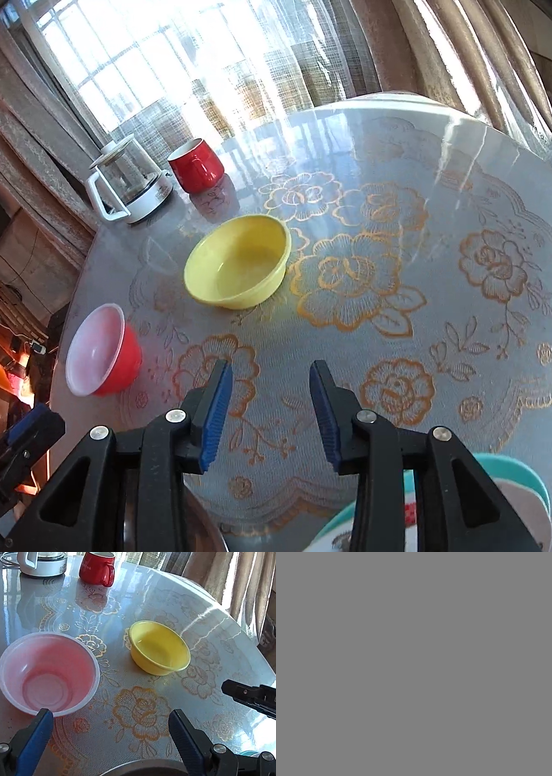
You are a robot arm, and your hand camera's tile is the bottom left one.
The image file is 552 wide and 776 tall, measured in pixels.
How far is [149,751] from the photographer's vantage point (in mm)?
219

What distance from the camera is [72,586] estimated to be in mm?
404

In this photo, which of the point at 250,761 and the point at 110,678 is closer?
the point at 250,761

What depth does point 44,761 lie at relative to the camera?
0.525 ft

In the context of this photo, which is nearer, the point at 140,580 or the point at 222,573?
the point at 140,580

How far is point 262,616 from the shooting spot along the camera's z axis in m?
1.285

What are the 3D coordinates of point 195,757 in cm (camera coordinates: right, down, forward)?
(3.0, 4.6, 8.0)

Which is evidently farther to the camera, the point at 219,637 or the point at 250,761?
the point at 219,637

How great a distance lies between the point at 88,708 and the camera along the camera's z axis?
0.225 metres

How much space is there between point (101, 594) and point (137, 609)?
0.315 feet

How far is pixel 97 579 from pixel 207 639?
13.08 inches

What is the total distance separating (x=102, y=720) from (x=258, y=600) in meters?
1.577

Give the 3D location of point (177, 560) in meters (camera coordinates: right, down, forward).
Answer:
(0.268, -0.633, 0.985)

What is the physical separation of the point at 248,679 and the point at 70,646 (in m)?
0.461

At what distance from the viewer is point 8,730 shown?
0.162 metres

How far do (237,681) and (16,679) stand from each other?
0.459 meters

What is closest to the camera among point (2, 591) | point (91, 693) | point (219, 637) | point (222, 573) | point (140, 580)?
point (91, 693)

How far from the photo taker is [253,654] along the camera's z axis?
0.577 metres

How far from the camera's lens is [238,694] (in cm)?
18.8

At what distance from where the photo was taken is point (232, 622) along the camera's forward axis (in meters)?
0.694

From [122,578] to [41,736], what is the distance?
553 mm

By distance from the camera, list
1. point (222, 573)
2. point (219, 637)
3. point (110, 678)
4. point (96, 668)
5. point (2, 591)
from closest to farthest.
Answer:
point (96, 668), point (110, 678), point (2, 591), point (219, 637), point (222, 573)

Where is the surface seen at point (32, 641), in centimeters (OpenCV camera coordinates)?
(-12.9, -2.7, 19.7)
